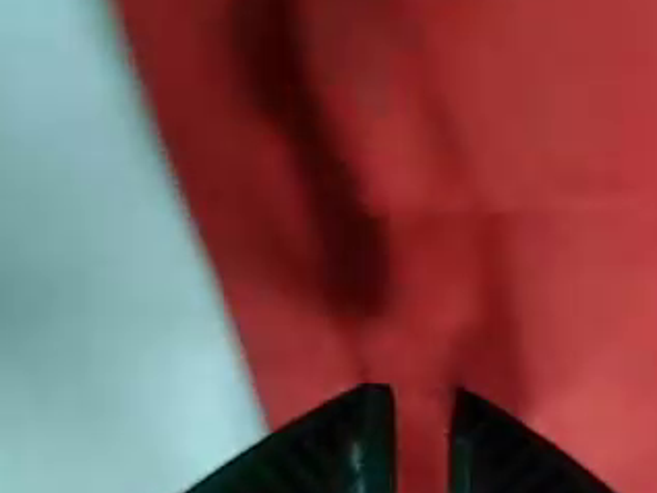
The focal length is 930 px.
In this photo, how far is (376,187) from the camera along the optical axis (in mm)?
131

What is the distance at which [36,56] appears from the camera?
0.132 m

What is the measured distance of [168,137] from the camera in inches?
5.28

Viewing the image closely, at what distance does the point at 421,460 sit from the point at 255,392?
28 mm

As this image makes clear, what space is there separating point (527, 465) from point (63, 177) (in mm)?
75

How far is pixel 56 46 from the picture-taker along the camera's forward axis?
13.1 cm

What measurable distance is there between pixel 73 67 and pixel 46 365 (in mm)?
45

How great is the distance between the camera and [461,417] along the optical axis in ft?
0.434

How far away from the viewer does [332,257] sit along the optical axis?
0.139 m

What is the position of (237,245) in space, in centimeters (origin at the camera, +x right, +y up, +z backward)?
(-1.3, 0.0, -13.9)

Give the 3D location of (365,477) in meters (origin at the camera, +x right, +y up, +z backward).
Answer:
(0.005, -0.031, -0.124)

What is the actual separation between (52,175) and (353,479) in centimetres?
5.9

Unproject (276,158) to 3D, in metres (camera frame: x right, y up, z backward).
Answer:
(-0.007, 0.012, -0.134)

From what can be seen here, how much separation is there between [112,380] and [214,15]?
0.185 ft

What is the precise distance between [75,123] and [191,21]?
21 millimetres

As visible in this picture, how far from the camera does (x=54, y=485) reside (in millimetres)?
153

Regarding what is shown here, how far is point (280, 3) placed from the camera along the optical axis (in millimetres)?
127

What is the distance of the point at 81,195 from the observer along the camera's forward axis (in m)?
0.137
